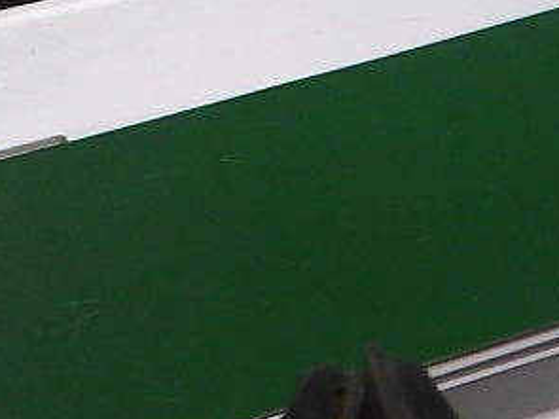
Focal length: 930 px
(1) depth of the spot at pixel <504, 268>
No need to be exact. Answer in a sentence.
Solution: The spot at pixel <504, 268> sits about 0.33 m away.
(2) Can you tell how far the spot at pixel <431, 93> is from the camera? No need to be exact. Answer in a sentence.
Solution: The depth is 0.39 m.
(3) Tell me the distance from the viewpoint to the spot at pixel <349, 412>. No need to be exact. Answer in a sentence.
Solution: The camera is 0.10 m from the spot at pixel <349, 412>.
(4) Looking at this photo, what's the depth of the spot at pixel <266, 135>? No need to be exact. Tell me briefly.
Solution: Maybe 0.39 m.
(5) Need depth of the spot at pixel <6, 383> from the camera. No need to be exact. Answer in a sentence.
Solution: That's 0.34 m.
(6) I'm trying to figure out if the spot at pixel <72, 383> or the spot at pixel <107, 2> is closer to the camera. Which? Answer in a sentence.
Solution: The spot at pixel <72, 383> is in front.
(7) What's the 3D distance the spot at pixel <6, 383> to the spot at pixel <349, 412>? No need to be exact. Answer in a sentence.
Solution: My estimate is 0.26 m.
(8) how far the spot at pixel <431, 93> from the spot at pixel <107, 2>
No need to be exact. Tell me briefly.
Solution: Roughly 0.25 m.
